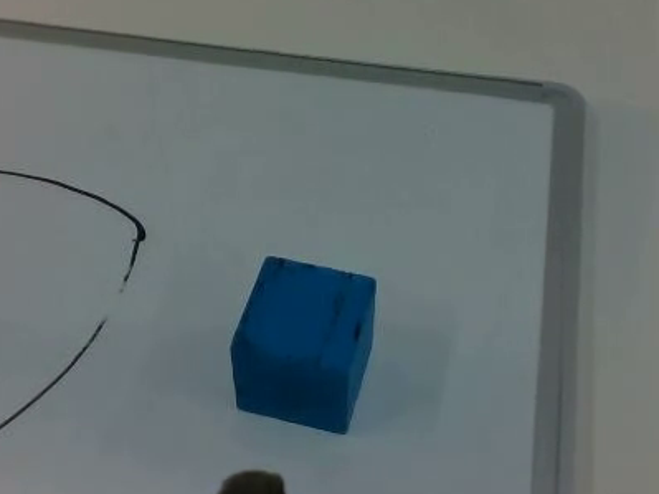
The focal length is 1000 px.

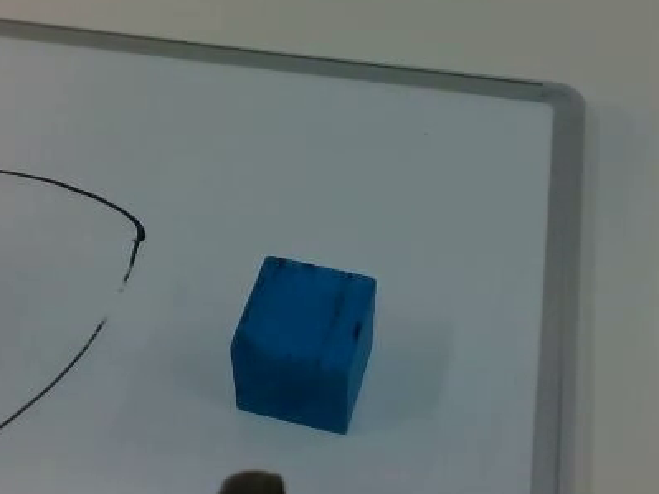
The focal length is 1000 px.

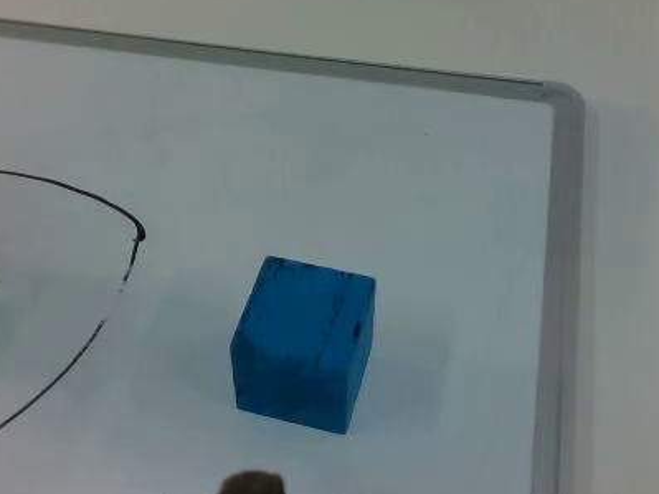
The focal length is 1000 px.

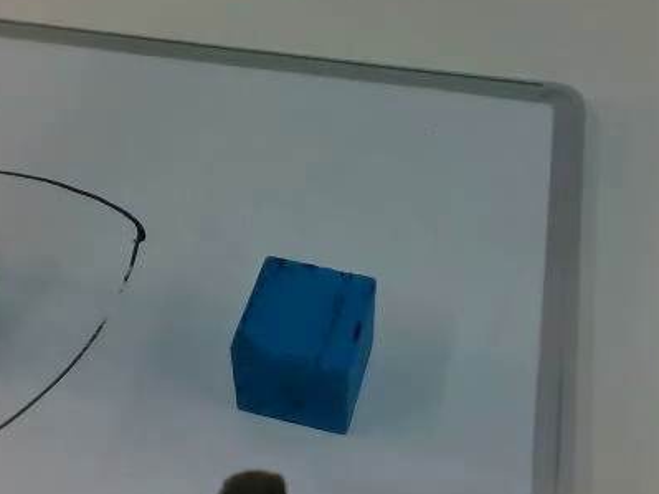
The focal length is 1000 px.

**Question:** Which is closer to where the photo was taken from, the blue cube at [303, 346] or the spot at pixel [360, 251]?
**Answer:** blue cube at [303, 346]

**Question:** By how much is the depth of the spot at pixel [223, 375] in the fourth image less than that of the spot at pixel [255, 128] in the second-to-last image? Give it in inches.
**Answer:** 4.1

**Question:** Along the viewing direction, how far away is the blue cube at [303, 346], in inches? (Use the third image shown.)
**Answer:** 15.4

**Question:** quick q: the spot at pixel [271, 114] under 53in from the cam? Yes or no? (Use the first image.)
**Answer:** Yes

